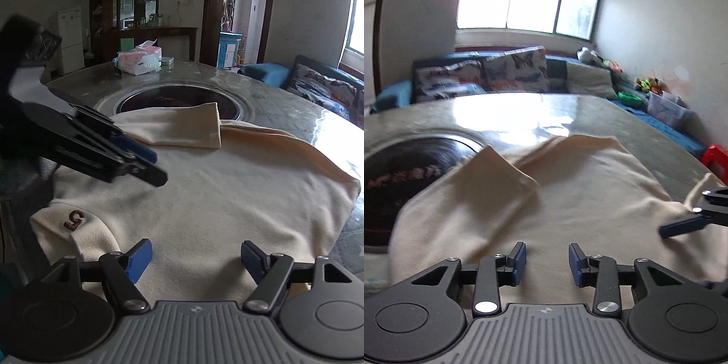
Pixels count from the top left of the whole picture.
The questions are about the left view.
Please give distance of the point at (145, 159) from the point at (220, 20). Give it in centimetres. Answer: Straight line: 277.6 centimetres.
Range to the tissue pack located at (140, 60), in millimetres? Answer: Estimated at 520 millimetres.
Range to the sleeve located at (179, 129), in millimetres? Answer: The sleeve located at (179, 129) sits about 278 millimetres away.
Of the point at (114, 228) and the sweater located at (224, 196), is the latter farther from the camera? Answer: yes
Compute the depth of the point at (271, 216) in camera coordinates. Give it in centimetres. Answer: Looks like 18.4 centimetres.
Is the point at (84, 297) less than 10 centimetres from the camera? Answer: yes
